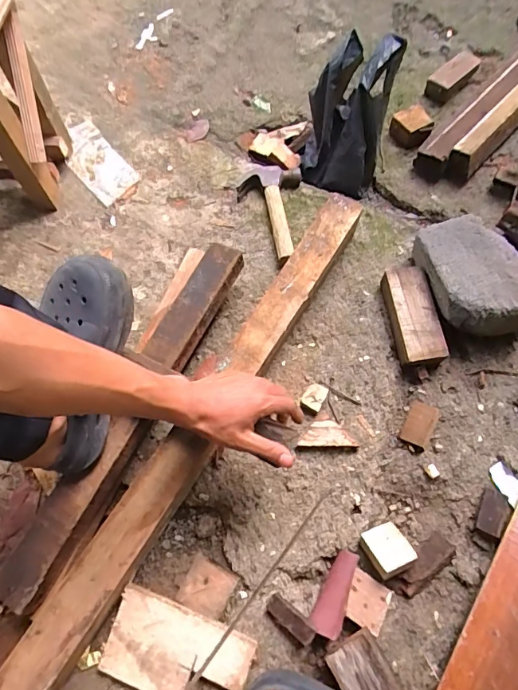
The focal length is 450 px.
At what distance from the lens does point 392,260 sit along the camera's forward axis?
785 millimetres

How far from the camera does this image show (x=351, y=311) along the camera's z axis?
749 millimetres

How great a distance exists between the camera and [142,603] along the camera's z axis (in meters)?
0.56

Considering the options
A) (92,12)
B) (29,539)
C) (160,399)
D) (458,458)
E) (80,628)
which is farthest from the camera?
(92,12)

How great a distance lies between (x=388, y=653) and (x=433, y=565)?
12.0 centimetres

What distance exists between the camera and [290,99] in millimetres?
989

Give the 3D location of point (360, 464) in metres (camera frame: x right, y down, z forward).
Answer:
(0.145, 0.172, 0.643)

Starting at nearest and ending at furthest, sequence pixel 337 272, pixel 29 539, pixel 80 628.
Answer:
pixel 80 628 → pixel 29 539 → pixel 337 272

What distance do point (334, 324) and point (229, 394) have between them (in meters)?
0.31

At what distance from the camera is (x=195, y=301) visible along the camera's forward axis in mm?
680

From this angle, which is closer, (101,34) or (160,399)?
(160,399)

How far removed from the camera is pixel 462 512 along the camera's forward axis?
61.8cm

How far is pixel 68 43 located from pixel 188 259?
0.76 m

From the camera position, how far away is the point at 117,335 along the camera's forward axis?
55.5 centimetres

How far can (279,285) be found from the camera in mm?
683

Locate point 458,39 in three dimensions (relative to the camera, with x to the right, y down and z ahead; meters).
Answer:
(0.465, -0.712, 1.047)

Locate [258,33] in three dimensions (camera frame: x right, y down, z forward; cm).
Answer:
(-0.1, -75.3, 108.4)

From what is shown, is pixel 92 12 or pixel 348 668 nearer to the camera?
pixel 348 668

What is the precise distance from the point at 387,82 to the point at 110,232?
0.57 m

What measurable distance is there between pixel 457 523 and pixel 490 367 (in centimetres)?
23.9

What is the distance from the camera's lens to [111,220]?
0.86 m

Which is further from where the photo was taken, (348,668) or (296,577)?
(296,577)
